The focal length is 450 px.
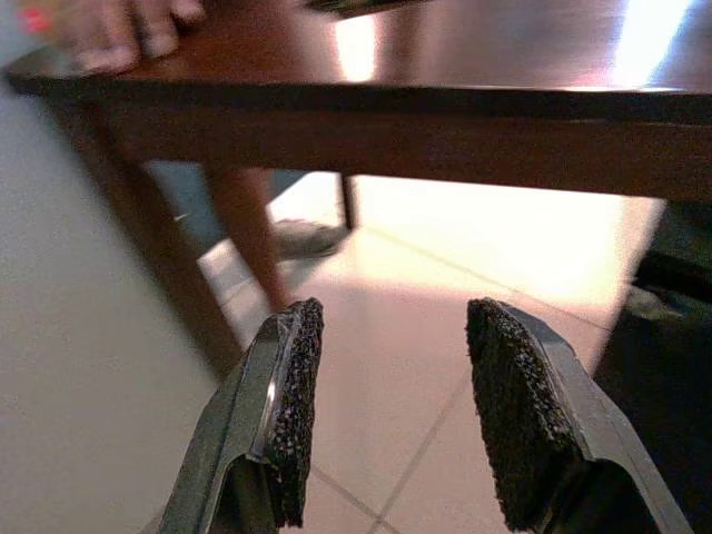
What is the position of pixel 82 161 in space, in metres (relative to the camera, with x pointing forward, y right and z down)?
(0.413, -0.248, -0.096)

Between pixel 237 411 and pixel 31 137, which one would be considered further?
pixel 31 137

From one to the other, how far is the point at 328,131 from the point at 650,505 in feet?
0.86

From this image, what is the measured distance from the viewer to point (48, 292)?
0.46m

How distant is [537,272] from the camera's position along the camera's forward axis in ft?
3.60

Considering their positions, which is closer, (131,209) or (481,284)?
(131,209)

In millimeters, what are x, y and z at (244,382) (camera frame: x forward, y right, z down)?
(80, -19, 20)

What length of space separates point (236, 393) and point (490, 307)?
0.185 feet

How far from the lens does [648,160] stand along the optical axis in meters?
0.24

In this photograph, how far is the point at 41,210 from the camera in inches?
16.78

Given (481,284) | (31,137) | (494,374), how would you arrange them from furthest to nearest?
(481,284) → (31,137) → (494,374)

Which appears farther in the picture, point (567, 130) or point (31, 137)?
point (31, 137)

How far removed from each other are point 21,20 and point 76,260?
22.1 cm

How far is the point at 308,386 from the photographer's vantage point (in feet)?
0.29

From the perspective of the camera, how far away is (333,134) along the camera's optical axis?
29.0 cm

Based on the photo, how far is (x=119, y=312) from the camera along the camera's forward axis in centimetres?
53.6

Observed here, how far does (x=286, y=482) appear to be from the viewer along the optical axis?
7.2 centimetres

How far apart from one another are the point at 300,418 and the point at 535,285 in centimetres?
108.2

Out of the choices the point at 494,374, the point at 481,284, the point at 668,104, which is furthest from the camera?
the point at 481,284

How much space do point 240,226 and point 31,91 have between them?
1.631ft

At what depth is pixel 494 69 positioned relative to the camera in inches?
9.90

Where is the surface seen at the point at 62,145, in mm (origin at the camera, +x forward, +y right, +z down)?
(416, -268, -112)
